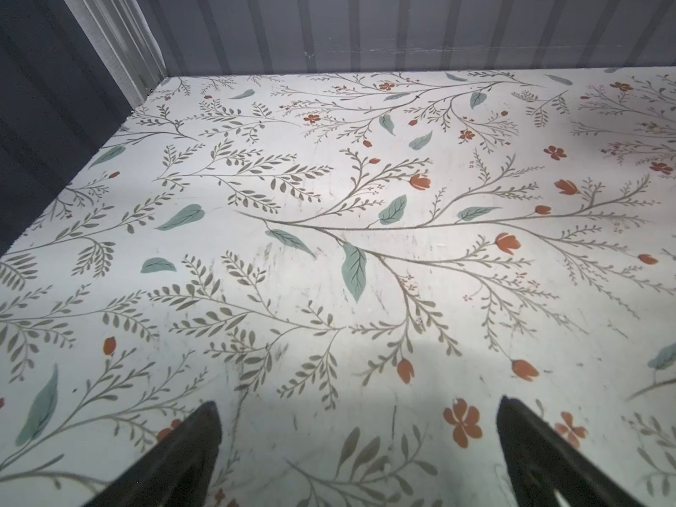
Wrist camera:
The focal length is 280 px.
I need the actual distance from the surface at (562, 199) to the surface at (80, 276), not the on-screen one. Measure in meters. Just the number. 0.320
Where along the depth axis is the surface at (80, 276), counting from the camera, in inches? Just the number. 7.4
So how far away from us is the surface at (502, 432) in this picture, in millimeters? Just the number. 89
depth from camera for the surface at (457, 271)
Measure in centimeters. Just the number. 16.5
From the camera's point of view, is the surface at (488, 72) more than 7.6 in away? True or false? True.
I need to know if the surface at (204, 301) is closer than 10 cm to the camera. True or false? False.
